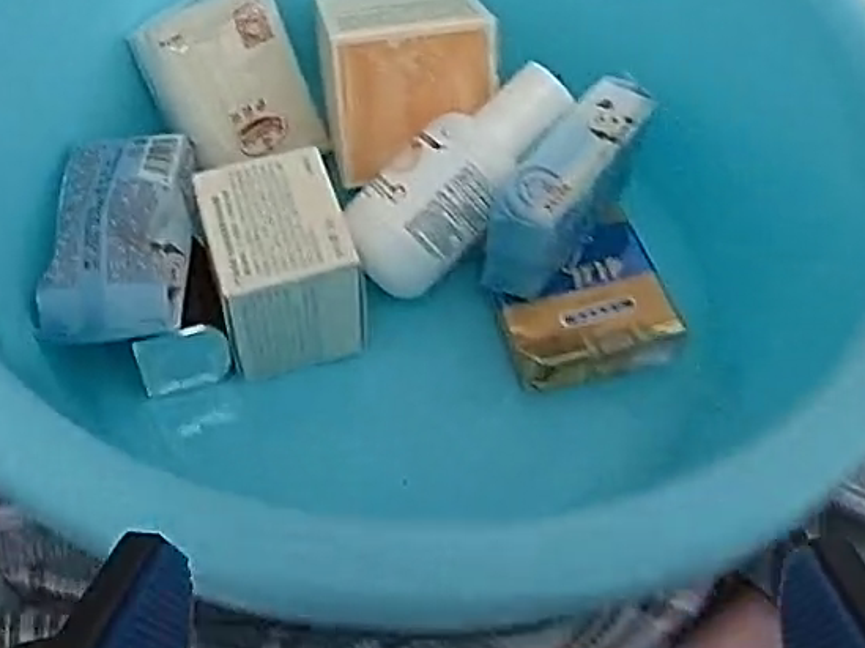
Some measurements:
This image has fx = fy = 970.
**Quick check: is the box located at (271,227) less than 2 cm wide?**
No.

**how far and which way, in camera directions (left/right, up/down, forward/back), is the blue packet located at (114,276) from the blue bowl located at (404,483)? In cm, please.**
Left by 8.2 cm, up by 6.4 cm and back by 3.0 cm.

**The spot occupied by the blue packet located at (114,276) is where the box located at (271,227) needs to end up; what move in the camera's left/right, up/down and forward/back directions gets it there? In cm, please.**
Left by 4.3 cm, down by 1.5 cm and back by 2.1 cm.

